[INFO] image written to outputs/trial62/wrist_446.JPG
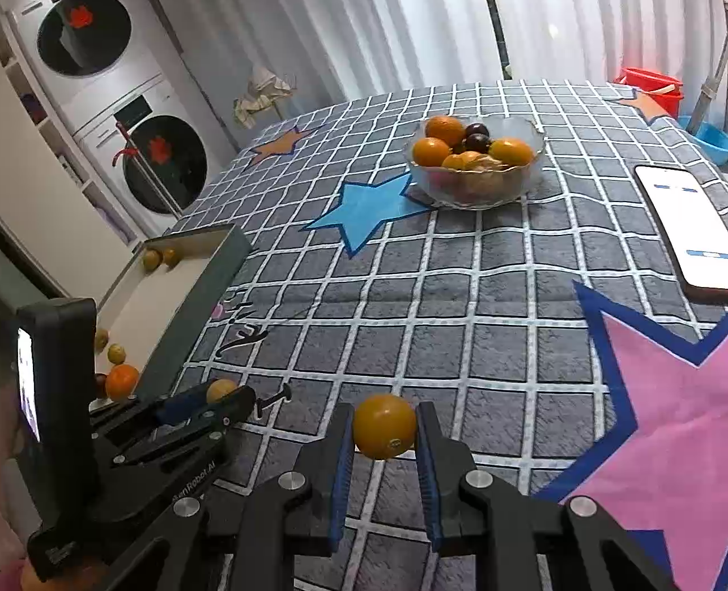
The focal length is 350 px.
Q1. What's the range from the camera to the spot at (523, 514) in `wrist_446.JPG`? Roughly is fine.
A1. 6cm

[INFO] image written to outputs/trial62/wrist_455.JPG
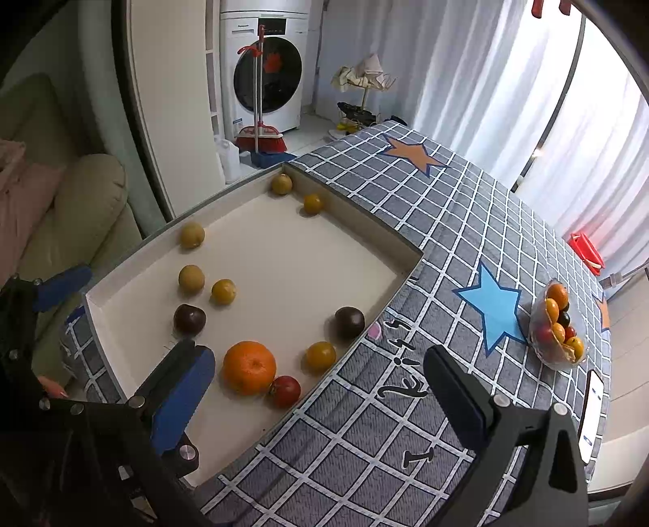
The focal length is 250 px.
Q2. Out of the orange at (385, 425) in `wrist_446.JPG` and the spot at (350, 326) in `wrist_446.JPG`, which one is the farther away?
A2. the spot at (350, 326) in `wrist_446.JPG`

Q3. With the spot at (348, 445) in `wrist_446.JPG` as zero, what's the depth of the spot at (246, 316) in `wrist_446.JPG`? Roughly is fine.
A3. 19cm

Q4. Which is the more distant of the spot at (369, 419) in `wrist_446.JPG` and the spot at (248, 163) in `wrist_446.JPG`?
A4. the spot at (248, 163) in `wrist_446.JPG`

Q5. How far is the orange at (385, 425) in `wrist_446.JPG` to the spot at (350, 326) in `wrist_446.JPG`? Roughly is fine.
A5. 14cm

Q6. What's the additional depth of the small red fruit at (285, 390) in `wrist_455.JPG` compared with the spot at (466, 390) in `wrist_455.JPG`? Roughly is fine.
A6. 10cm

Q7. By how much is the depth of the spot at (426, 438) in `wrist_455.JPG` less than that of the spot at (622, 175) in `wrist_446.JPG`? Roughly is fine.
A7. 8cm

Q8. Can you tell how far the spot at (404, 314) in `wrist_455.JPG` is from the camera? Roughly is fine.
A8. 23cm

